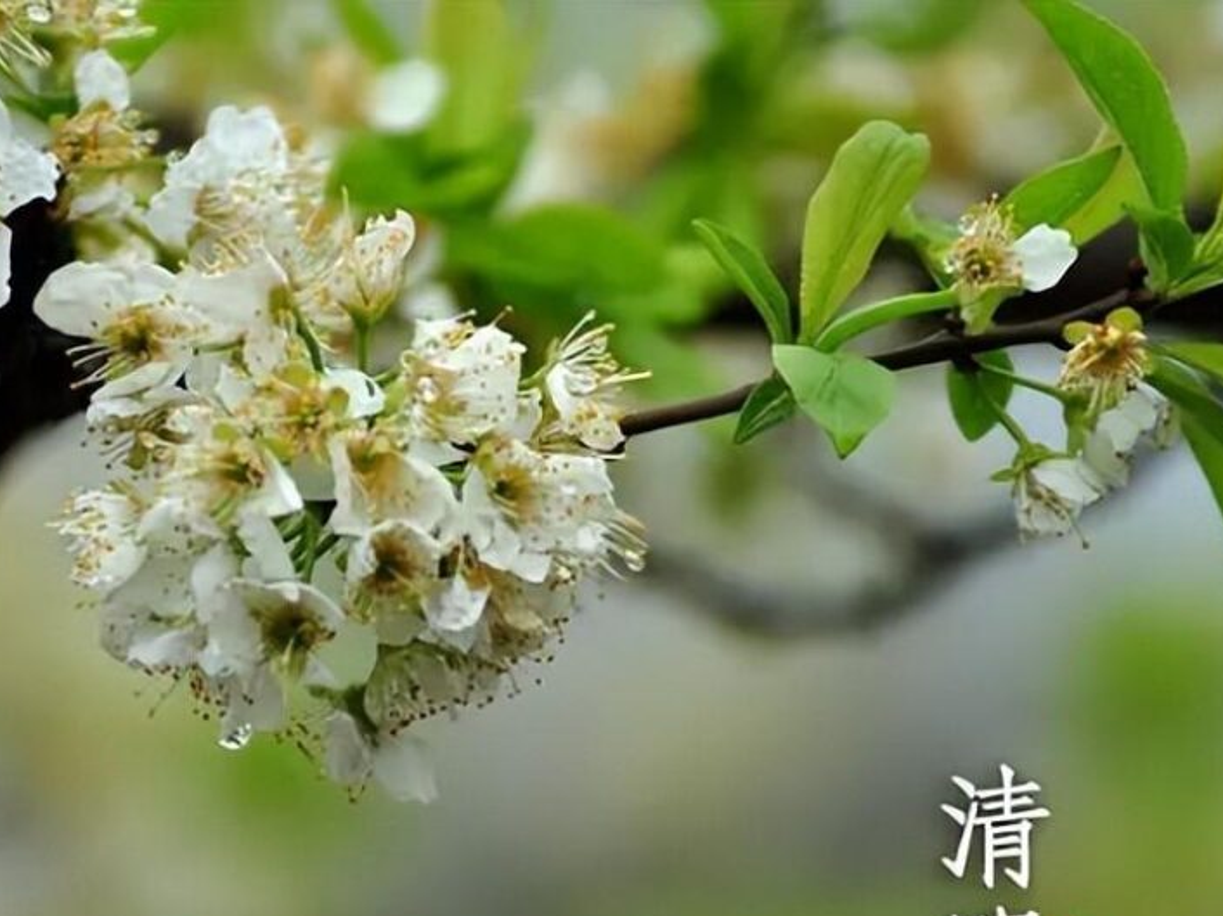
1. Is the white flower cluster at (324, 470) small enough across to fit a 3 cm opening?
nope
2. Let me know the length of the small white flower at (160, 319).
~2.1 cm
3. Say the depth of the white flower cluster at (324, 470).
~24.1 cm
